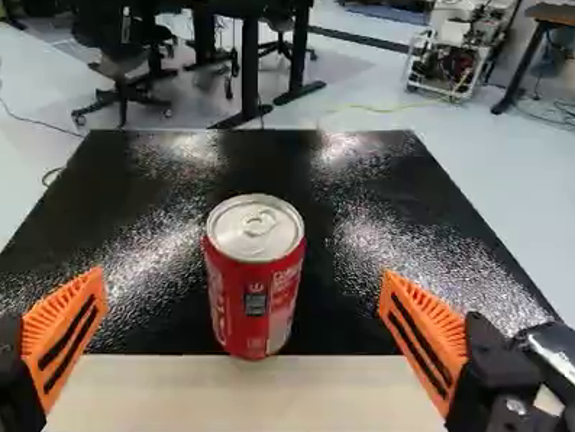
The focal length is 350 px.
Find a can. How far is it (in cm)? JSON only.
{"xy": [255, 234], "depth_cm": 18.8}
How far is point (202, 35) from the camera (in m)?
3.188
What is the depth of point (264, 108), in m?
2.490
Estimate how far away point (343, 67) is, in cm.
325.4
